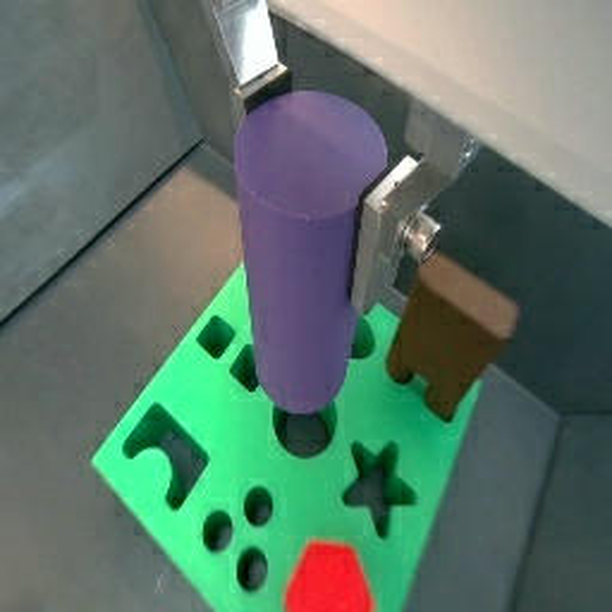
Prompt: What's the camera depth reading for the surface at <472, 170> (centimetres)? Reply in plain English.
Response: It's about 32.6 centimeters away.

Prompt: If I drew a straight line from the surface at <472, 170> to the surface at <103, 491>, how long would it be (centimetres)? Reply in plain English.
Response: Roughly 38.4 centimeters.

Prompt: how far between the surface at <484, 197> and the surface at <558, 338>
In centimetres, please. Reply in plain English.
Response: Approximately 11.8 centimeters.

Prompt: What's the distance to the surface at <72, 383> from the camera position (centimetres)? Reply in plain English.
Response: 36.1 centimeters from the camera.

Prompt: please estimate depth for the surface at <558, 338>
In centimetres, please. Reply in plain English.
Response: That's 33.3 centimeters.

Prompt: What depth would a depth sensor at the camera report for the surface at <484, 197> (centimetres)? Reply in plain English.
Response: Somewhere near 32.5 centimeters.

